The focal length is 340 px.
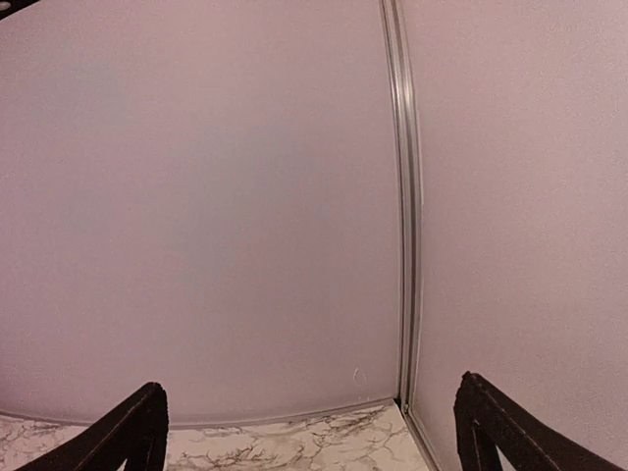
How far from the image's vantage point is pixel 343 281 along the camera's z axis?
2.032 ft

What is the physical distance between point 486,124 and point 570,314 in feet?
0.746

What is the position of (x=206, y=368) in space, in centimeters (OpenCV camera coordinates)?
(-20.1, 27.5, 63.0)

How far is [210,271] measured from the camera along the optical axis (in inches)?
22.98

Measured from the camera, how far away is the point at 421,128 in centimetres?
51.6

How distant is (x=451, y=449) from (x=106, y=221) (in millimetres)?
734

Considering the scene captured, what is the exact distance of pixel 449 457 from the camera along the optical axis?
46.5 cm

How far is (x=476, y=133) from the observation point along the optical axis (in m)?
0.363

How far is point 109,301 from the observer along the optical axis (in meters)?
0.573

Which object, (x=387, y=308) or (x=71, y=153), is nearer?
(x=71, y=153)

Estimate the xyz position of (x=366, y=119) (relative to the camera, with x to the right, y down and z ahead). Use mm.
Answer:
(105, -195, 554)

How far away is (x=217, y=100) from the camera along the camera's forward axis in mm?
514

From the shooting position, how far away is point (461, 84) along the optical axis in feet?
1.221

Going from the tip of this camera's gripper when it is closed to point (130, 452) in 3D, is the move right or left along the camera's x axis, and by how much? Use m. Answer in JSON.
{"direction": "left", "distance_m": 0.049}

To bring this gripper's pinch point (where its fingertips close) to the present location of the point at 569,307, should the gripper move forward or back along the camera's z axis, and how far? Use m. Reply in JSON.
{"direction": "forward", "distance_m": 0.144}

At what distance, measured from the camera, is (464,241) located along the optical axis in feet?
1.412

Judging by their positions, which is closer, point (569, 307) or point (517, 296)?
point (569, 307)

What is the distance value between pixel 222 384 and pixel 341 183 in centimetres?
47.0

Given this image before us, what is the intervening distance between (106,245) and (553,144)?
2.205 feet

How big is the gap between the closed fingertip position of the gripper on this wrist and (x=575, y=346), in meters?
0.283

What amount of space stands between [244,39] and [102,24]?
10.53 inches

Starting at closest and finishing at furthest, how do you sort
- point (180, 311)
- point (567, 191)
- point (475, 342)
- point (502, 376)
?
point (567, 191) → point (502, 376) → point (475, 342) → point (180, 311)

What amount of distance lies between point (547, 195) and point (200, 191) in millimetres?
496

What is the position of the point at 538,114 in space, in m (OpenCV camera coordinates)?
(0.217, -0.111, 0.251)

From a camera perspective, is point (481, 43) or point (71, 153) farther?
point (71, 153)

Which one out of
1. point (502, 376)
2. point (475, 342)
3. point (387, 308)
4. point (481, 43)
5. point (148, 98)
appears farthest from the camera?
point (387, 308)

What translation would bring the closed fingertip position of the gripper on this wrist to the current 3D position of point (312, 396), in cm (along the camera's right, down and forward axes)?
(1.4, 30.3, 58.1)
